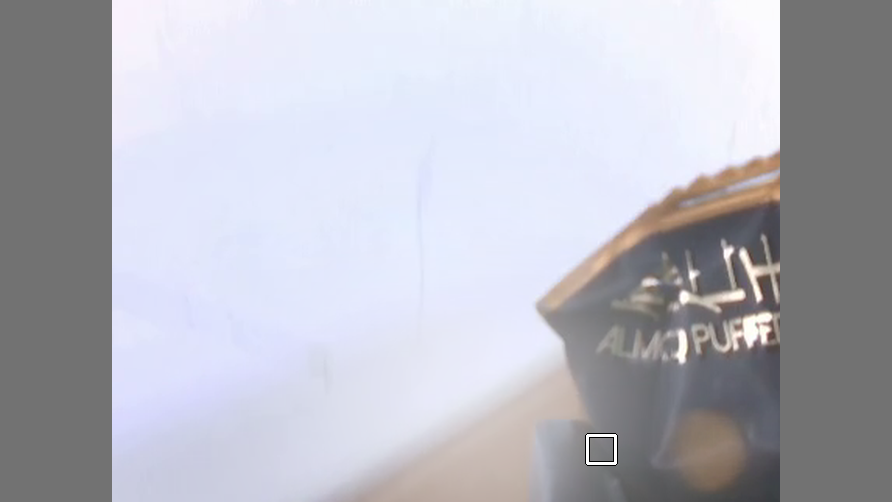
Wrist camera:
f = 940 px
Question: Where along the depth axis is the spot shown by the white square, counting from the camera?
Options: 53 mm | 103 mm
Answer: 103 mm

